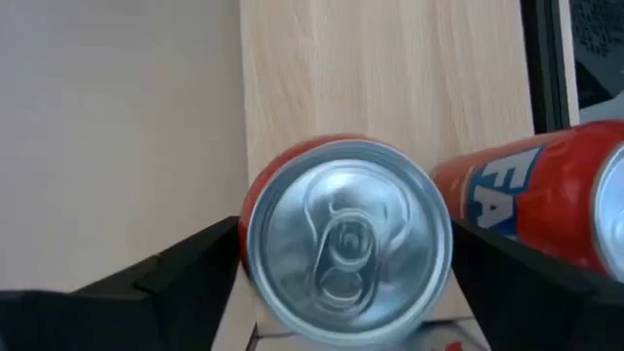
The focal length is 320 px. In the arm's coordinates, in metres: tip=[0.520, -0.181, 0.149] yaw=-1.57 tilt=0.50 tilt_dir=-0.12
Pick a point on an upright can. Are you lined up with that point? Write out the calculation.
Upright can: at (343, 239)
Going straight down, the gripper lands at: (345, 230)
Gap right in the picture ≈ -0.004 m
Gap up in the picture ≈ -0.002 m
Picture right, in the arm's axes = (cos(yaw), sin(yaw)) = (cos(-1.57), sin(-1.57)) = (0.001, -1.000)
Picture up, in the arm's axes = (-sin(yaw), cos(yaw)) = (1.000, 0.001)
Move = gap right · picture right + gap up · picture up = -0.004 · (0.001, -1.000) + (-0.002) · (1.000, 0.001) = (-0.002, 0.004) m
Goal = tip + move = (0.520, -0.181) + (-0.002, 0.004) = (0.518, -0.177) m
Length of the move = √((-0.002)² + 0.004²) = 0.004 m
Lined up (within 0.02 m)? 0.004 < 0.02, so yes
